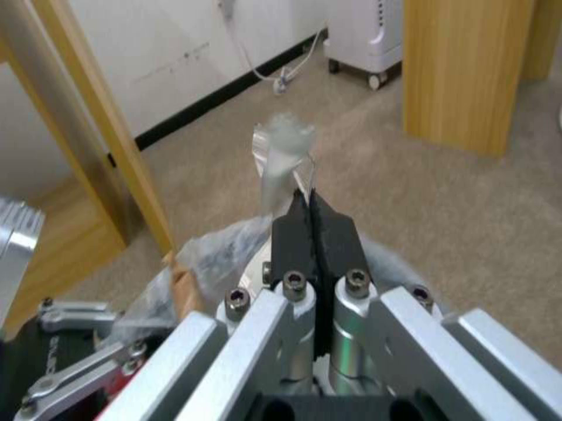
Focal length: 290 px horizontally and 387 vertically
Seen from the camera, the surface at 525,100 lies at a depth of 0.73 meters.
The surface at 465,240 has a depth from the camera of 0.52 meters.
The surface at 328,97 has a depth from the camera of 1.07 meters.
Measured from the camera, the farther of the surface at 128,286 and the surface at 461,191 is the surface at 128,286.
